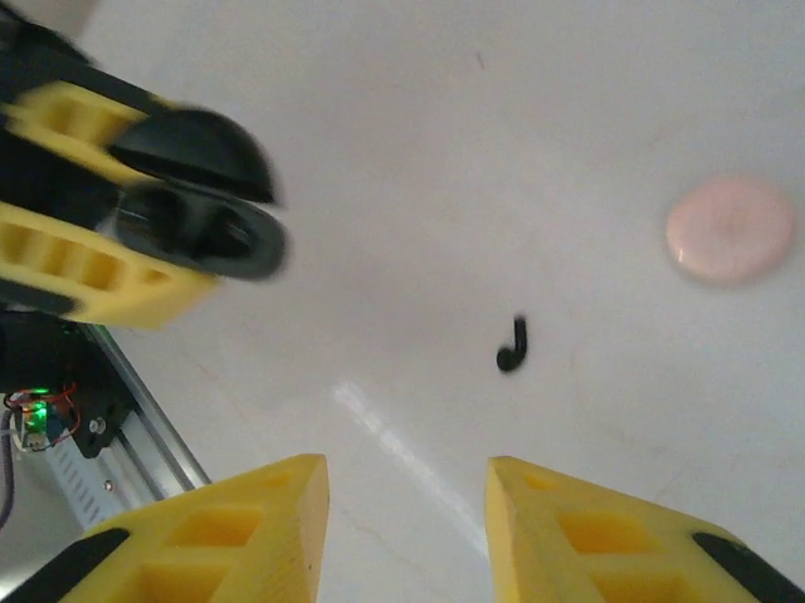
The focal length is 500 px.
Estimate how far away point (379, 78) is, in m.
0.337
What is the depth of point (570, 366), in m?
0.259
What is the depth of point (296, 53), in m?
0.374
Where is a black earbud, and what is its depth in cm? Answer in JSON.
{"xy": [510, 357], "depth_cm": 27.2}
